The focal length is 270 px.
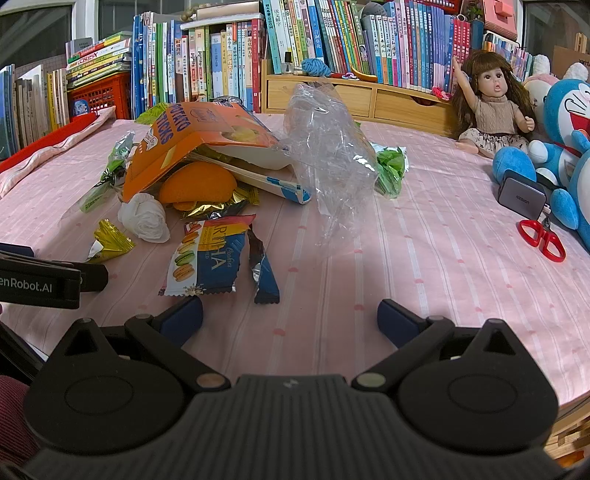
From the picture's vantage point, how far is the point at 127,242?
189mm

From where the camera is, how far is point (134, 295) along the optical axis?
6.14 inches

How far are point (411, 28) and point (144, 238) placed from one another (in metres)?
0.669

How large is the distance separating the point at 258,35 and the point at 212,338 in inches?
24.04

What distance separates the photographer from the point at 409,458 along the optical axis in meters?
0.031

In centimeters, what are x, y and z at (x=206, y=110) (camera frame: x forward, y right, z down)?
(26.2, -9.1, -13.3)

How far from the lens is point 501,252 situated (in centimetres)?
19.9

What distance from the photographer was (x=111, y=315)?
5.53 inches

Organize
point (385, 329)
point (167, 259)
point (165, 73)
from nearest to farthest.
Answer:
point (385, 329)
point (167, 259)
point (165, 73)

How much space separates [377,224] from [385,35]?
50.9 centimetres

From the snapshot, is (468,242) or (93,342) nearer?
(93,342)

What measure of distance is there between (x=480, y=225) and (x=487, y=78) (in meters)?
0.385

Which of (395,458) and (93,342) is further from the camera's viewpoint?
(93,342)

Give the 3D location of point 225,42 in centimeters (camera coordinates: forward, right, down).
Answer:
(53.3, -16.2, -46.8)

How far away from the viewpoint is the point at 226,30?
506 mm

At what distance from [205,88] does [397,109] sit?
46.8cm

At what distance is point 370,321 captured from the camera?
0.487ft

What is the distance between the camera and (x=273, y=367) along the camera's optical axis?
0.125 m

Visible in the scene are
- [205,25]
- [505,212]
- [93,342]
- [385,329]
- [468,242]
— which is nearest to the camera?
[93,342]

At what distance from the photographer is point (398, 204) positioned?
0.255 m

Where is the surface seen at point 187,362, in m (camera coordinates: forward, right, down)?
(0.062, -0.027, 0.033)

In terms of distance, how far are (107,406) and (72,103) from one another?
0.902 m

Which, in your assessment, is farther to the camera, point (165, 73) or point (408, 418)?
point (165, 73)
